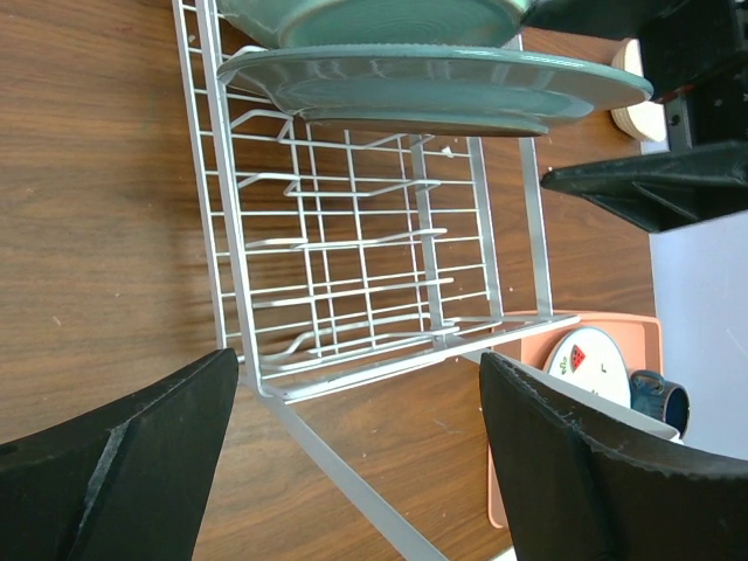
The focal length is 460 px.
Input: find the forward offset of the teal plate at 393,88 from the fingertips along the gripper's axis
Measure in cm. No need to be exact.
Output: 9 cm
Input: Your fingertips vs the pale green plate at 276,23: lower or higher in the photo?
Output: Lower
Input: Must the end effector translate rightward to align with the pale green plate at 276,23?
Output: No
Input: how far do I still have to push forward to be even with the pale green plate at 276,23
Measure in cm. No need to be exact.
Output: 17 cm
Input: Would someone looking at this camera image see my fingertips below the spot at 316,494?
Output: No
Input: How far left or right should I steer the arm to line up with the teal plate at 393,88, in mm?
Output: Right by 13 mm
